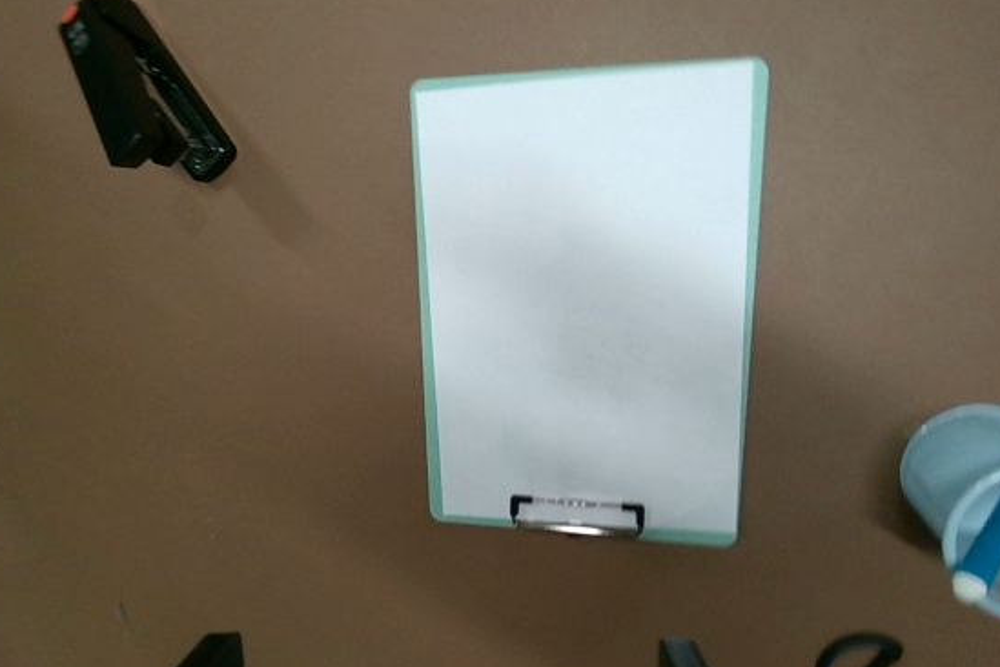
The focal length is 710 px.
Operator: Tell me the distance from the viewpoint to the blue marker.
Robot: 0.352 meters
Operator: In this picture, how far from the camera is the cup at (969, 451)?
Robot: 0.379 meters
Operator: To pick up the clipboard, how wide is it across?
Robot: 0.221 meters
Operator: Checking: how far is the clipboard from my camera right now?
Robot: 0.450 meters
